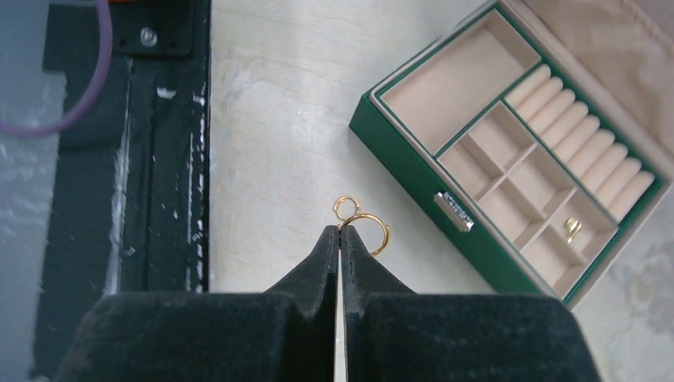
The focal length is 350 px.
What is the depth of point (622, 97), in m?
0.301
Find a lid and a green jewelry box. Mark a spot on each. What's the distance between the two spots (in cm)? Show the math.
Lid: pixel (616, 39), depth ~ 28.1 cm
Green jewelry box: pixel (527, 157), depth ~ 29.2 cm
Offset in the image plane ~ 11.8 cm
Depth offset = 29.2 - 28.1 = 1.1 cm
Total distance = sqrt(offset in the image plane**2 + depth offset**2) = sqrt(11.8**2 + 1.1**2) = 11.9 cm
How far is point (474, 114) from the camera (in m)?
0.292
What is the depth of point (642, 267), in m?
0.341
